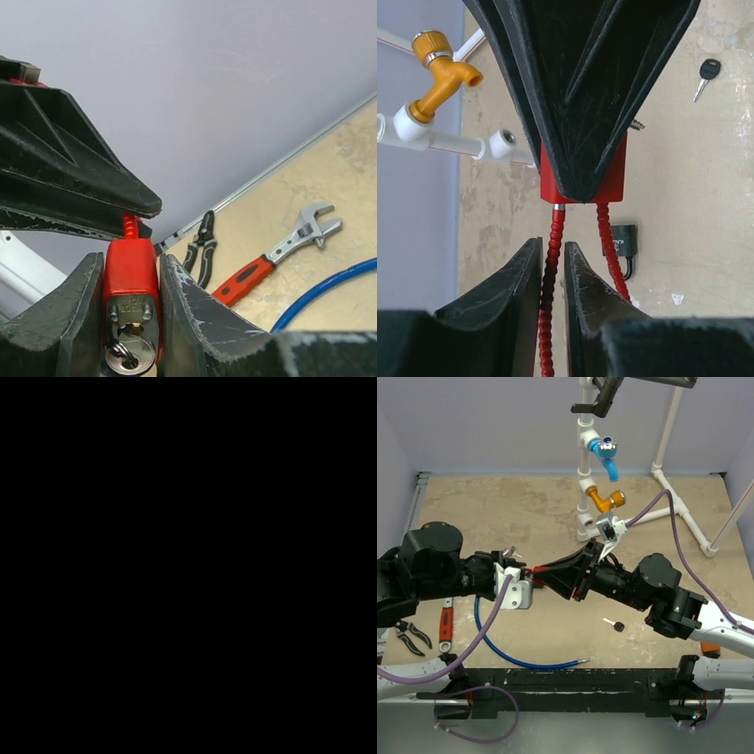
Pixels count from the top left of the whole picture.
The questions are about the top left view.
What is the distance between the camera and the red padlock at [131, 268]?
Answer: 13.0 cm
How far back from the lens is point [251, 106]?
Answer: 75.2 cm
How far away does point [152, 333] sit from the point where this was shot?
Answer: 12.0 cm
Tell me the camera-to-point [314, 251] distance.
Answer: 59.4 cm
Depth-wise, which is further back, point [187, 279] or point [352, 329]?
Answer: Point [352, 329]
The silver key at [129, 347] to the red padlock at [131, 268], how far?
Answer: 2.4 cm
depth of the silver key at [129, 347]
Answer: 11.9 cm
